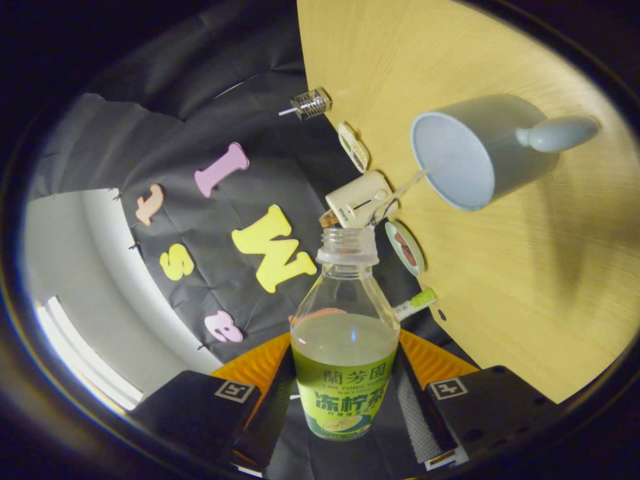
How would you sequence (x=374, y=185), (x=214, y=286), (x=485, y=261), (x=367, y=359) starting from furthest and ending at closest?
(x=214, y=286) > (x=374, y=185) > (x=485, y=261) > (x=367, y=359)

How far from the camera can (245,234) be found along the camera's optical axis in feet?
2.99

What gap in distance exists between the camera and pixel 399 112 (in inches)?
11.40

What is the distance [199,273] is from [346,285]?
1112mm

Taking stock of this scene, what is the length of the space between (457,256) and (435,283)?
238 millimetres

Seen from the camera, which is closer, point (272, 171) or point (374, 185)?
point (374, 185)

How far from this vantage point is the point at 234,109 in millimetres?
753

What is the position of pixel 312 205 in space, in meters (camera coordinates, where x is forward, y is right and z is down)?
(0.831, -0.032, -0.153)

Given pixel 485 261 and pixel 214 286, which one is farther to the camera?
pixel 214 286

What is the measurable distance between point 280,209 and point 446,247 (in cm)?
63.5

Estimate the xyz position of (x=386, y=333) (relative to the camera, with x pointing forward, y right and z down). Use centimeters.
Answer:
(9.6, 3.2, 5.4)

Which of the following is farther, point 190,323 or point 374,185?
point 190,323

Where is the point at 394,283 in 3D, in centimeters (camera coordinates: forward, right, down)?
(84.9, 30.9, 20.8)

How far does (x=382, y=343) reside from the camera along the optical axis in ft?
0.30

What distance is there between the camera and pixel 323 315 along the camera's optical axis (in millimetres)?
101

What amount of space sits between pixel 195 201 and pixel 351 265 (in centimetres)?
104.1

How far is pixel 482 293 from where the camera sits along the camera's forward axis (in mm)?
351

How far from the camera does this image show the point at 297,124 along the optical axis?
0.75m

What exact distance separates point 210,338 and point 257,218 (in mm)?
956

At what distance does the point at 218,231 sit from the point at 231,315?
521 millimetres

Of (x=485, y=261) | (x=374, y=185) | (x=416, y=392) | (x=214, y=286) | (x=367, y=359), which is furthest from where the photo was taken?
(x=214, y=286)

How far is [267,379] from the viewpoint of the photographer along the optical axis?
7.8cm

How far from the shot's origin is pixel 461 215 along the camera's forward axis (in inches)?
12.11
